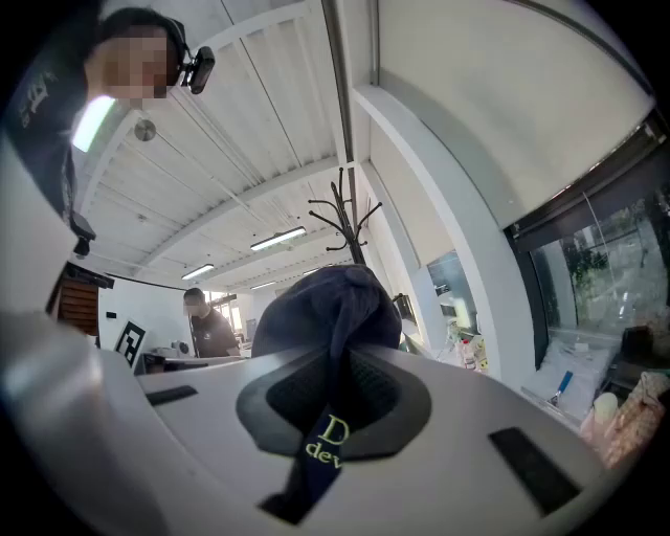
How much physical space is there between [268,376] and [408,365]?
0.070 metres

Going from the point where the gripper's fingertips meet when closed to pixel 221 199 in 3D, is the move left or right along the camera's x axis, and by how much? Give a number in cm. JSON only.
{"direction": "left", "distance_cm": 176.2}

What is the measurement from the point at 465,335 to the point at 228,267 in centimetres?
511.8

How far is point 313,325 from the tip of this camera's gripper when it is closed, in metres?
0.014

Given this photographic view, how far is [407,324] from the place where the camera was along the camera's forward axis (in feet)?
8.154

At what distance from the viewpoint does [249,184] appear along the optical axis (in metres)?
1.972

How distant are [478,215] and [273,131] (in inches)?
78.76

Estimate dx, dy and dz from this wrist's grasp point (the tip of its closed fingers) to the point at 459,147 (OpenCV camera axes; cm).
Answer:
(60.2, -62.5, 43.9)

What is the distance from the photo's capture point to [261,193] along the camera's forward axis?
197.9cm

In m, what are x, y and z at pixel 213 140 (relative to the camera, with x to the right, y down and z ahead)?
(-1.334, -1.336, 1.175)

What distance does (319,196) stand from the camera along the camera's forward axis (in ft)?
8.856

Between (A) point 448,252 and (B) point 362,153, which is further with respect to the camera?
(B) point 362,153

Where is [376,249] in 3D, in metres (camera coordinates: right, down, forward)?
(0.847, -0.316, 3.305)

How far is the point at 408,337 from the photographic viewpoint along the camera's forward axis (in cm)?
182.9

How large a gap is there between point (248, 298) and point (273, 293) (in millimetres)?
903

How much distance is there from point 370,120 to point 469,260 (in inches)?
62.23

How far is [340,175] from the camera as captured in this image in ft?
2.435

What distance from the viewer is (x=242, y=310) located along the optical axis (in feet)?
14.999

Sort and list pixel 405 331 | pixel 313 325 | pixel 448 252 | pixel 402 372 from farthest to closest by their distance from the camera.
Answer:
pixel 405 331 > pixel 448 252 > pixel 313 325 > pixel 402 372

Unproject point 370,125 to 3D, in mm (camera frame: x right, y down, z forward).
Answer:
(337, -1411, 1274)

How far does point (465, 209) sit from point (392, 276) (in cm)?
230.3

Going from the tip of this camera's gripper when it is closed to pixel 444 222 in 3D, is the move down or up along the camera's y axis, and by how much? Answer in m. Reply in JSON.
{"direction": "up", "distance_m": 0.246}

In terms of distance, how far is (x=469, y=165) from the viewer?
0.541 metres

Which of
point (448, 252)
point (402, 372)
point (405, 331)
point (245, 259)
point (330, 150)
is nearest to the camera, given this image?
point (402, 372)

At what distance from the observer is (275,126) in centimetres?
131.9

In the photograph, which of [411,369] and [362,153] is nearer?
[411,369]
